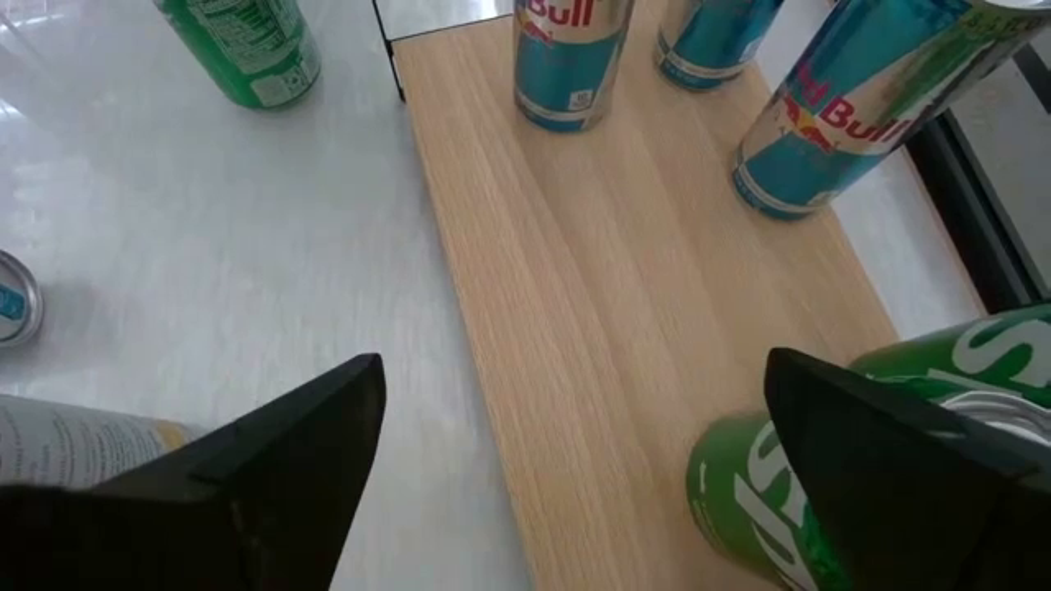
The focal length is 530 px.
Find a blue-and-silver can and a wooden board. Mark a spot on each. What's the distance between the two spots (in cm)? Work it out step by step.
Blue-and-silver can: pixel (713, 30), depth ≈ 25.1 cm
Wooden board: pixel (636, 286), depth ≈ 25.5 cm
Difference across the image ≈ 12.7 cm
Depth difference = 25.5 - 25.1 = 0.4 cm
Total distance = √(difference across the image² + depth difference²) = √(12.7² + 0.4²) = 12.7 cm
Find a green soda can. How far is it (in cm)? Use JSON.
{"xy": [247, 35], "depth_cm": 27.6}
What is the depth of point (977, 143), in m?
0.32
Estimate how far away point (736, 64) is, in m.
0.27
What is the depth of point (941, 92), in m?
0.17
